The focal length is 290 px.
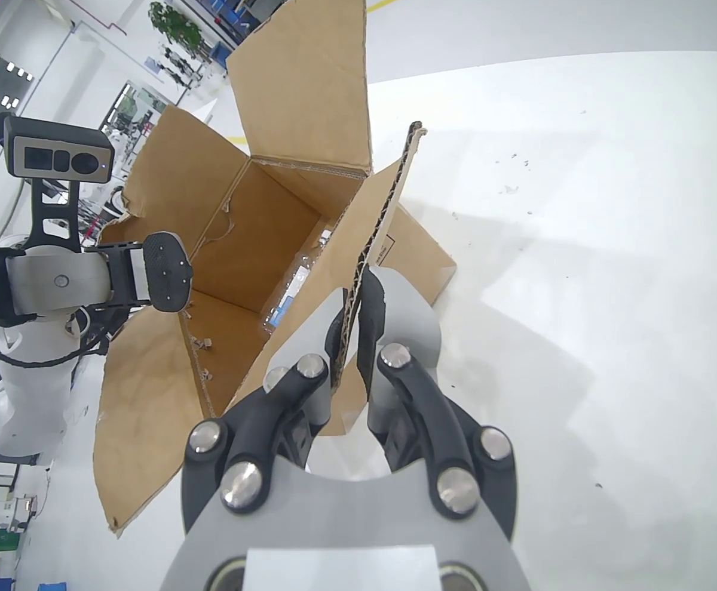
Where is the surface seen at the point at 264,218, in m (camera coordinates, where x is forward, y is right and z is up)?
(0.423, -0.144, 0.114)

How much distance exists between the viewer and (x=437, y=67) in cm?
148.8

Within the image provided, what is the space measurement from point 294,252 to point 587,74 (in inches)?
17.45

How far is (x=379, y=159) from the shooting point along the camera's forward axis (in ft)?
1.590

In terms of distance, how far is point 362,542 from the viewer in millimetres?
50

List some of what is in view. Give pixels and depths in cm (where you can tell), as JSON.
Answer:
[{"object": "white label", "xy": [341, 580], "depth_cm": 4.6}, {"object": "clear plastic bottle", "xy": [280, 301]}]

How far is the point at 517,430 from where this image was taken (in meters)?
0.232

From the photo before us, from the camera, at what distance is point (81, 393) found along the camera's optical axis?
11.246ft

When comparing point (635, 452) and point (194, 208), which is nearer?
point (635, 452)

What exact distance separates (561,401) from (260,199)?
1.383 feet

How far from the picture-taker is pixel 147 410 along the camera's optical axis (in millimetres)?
232

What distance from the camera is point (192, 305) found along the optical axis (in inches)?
13.99

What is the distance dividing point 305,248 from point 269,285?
85 mm

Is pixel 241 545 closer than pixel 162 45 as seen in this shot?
Yes

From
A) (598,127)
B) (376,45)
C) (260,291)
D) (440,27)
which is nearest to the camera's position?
(598,127)

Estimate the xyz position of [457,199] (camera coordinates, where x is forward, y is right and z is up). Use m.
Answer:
(0.351, 0.119, 0.118)

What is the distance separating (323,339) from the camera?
98 mm

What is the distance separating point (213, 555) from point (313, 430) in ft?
0.130
